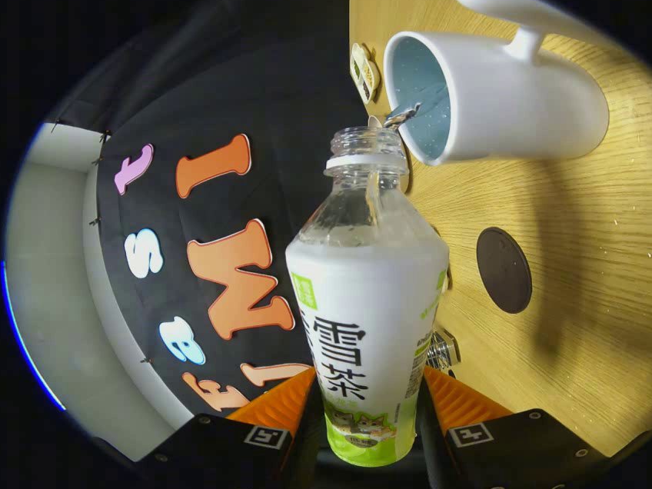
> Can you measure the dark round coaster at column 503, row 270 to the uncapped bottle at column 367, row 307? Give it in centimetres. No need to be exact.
roughly 27 centimetres
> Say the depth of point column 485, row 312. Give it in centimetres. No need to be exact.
32 centimetres, roughly.
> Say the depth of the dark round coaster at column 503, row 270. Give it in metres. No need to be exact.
It's roughly 0.25 metres from the lens.
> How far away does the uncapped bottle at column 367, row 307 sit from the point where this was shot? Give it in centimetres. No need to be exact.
Maybe 8 centimetres.
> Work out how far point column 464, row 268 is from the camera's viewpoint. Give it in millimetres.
Around 357 millimetres.
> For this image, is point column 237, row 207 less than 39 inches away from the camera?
yes
